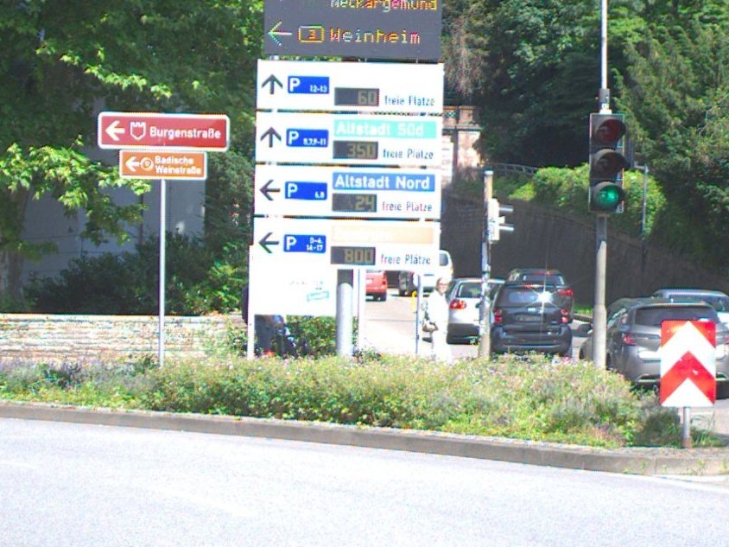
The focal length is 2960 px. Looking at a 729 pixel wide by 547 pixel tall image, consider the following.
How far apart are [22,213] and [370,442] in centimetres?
2735

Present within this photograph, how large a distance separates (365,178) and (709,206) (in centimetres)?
3811

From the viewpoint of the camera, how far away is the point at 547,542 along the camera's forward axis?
1811 centimetres

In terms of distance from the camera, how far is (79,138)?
53.3 m

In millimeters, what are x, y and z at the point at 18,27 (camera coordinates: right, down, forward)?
(-5995, -4239, 51487)

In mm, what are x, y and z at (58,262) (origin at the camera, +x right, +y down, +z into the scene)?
(-6260, -224, 60619)

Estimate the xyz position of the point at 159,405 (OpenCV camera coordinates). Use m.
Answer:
(-2.27, 1.45, 32.70)

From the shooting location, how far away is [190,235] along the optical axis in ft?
200

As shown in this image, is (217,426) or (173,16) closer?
(217,426)

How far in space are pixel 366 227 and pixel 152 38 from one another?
18.8 metres

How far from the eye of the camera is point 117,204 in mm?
53867

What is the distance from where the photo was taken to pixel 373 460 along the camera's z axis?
26.5m

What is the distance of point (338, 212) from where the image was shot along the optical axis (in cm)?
3358

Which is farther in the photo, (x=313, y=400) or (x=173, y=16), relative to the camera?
(x=173, y=16)

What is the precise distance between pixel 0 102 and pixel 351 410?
2298 cm

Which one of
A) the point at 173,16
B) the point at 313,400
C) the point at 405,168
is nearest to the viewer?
the point at 313,400

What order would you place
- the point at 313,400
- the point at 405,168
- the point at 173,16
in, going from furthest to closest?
1. the point at 173,16
2. the point at 405,168
3. the point at 313,400

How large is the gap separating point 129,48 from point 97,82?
305cm

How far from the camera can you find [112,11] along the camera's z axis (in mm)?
54603

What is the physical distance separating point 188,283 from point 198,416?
2378 centimetres

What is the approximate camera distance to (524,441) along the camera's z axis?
27191 mm

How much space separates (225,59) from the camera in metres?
53.6
